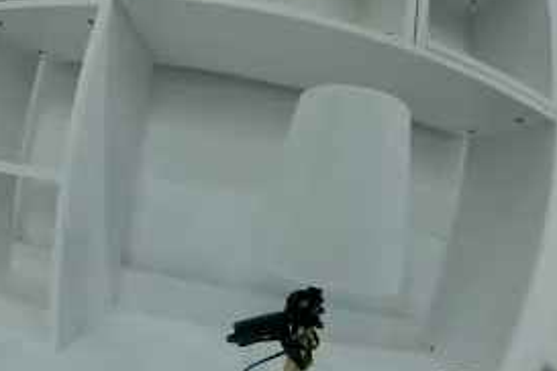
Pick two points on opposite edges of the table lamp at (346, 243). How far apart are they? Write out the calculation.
Physical span ~ 12.4 cm
Endpoints: (268, 222), (402, 259)
Apparent span = sqrt((402 - 268)**2 + (259 - 222)**2) = 139 px
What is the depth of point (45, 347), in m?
0.40
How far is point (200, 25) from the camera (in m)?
0.41
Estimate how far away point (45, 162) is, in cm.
60.9
